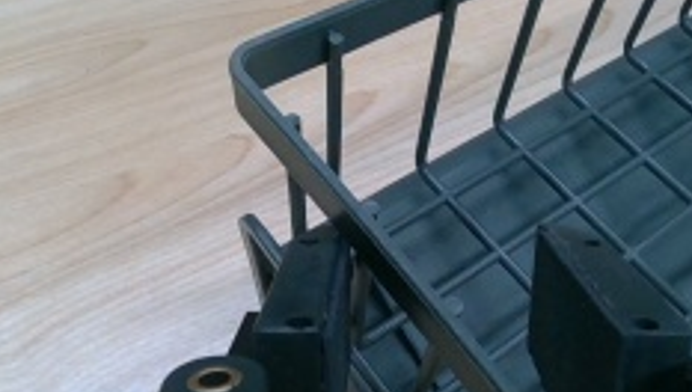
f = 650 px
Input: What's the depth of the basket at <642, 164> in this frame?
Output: 196mm
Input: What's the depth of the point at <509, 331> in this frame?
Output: 160mm
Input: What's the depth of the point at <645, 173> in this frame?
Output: 196mm
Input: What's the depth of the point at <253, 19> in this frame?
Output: 269mm
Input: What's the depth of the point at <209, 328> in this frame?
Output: 191mm
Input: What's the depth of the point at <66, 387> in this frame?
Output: 180mm
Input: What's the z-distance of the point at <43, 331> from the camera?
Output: 189mm
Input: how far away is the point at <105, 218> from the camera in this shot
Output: 212mm
